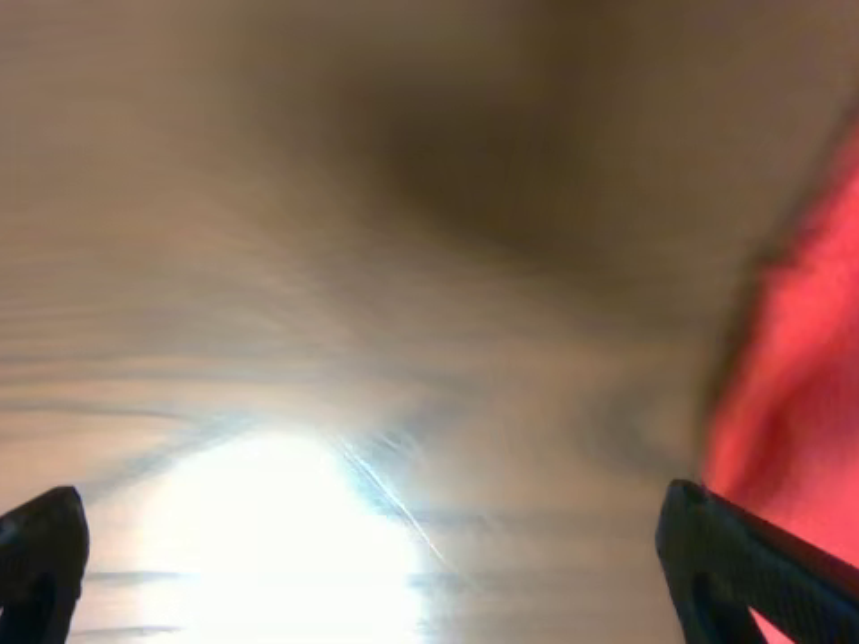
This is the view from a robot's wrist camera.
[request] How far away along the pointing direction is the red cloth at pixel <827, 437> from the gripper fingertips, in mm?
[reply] 101mm more.
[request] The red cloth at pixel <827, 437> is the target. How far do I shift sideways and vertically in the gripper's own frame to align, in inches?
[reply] Shift 6.5in to the right and 2.1in down.
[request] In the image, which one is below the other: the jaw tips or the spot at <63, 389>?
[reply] The jaw tips appear below the spot at <63, 389> in the image.
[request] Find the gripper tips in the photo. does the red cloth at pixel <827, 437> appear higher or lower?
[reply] The red cloth at pixel <827, 437> is higher in the photo.
